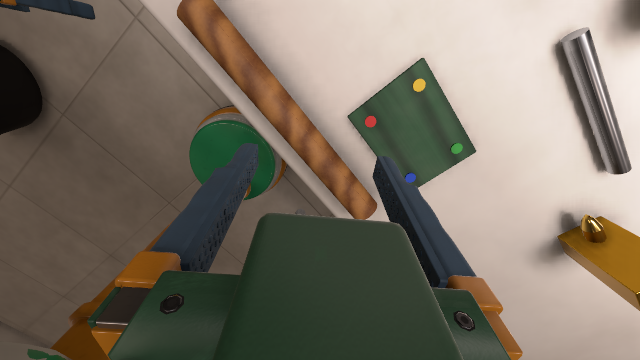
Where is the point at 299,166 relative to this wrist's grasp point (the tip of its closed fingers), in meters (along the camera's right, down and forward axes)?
(-0.031, -0.008, 0.212)

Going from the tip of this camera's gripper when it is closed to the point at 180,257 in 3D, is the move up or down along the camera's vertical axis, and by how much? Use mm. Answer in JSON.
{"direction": "down", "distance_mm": 38}

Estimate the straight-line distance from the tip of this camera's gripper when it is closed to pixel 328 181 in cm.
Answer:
17.7

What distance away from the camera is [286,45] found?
0.310m

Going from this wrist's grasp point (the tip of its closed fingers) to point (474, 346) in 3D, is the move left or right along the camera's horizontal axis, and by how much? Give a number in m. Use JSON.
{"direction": "right", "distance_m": 0.035}

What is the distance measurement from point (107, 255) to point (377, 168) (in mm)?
1941

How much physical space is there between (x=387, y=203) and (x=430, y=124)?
251 millimetres

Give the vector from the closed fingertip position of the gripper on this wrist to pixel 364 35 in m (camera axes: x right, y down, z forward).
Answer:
(0.058, -0.169, 0.135)

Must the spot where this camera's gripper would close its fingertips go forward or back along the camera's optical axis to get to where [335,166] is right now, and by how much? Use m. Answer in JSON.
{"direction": "forward", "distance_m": 0.168}

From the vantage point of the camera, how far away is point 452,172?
37.8 centimetres

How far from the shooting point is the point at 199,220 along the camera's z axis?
91mm

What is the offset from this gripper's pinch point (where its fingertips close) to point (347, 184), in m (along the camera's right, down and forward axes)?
(0.041, 0.020, 0.177)

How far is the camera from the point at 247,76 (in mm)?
287

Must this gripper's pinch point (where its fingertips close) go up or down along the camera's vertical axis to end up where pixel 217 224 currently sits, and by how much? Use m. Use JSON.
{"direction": "down", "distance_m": 0.031}

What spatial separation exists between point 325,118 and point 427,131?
14.7 centimetres

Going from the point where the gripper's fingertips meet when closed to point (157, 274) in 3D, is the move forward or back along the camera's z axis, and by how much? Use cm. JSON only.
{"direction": "back", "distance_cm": 10.1}

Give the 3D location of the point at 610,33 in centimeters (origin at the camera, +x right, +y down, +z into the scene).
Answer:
(35.6, -18.0, 29.6)

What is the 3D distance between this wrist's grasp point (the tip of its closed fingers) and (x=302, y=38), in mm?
218

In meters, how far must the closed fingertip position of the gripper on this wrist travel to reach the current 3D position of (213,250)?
0.093

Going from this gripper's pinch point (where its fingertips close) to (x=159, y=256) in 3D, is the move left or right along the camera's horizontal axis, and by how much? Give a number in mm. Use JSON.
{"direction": "left", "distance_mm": 46}
